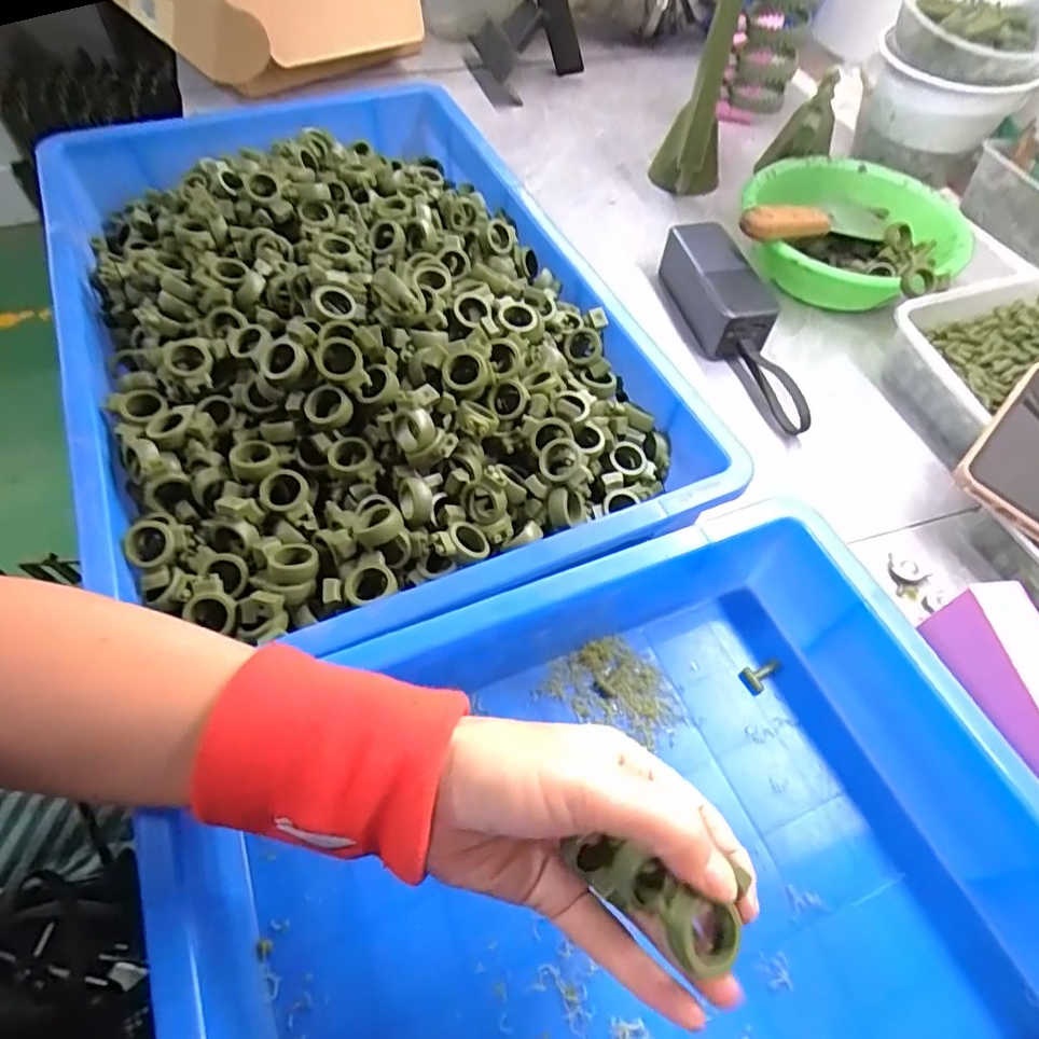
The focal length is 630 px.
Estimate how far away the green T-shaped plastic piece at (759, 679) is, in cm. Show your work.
Edge pixels: (777, 661), (752, 695)
Physical size ≈ 2.6 cm
Size in pixels = √((777 − 752)² + (695 − 661)²) = 42 px
Distance = focal length × physical size ÷ size in pixels = 630 × 2.6 ÷ 42 = 39.0 cm
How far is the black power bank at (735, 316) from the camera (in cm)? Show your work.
Edge pixels: (680, 225), (802, 433)
Physical size ≈ 20.7 cm
Size in pixels = √((802 − 680)² + (433 − 225)²) = 241 px
Distance = focal length × physical size ÷ size in pixels = 630 × 20.7 ÷ 241 = 54.1 cm
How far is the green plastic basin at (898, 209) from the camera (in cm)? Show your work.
Edge pixels: (753, 249), (974, 248)
Physical size ≈ 21.3 cm
Size in pixels = √((974 − 753)² + (249 − 248)²) = 221 px
Distance = focal length × physical size ÷ size in pixels = 630 × 21.3 ÷ 221 = 60.7 cm
